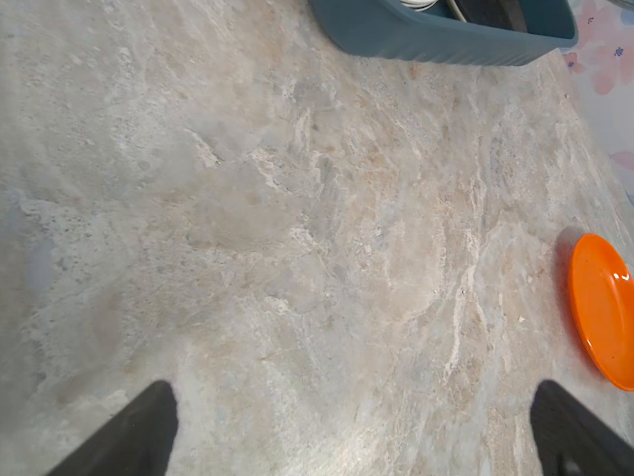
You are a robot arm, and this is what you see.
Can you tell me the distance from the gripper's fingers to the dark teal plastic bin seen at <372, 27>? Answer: 9.1 in
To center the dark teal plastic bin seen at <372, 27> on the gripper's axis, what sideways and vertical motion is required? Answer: right 0.4 in; up 2.4 in
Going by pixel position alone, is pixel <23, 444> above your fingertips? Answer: no
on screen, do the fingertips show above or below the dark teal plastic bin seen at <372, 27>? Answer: below
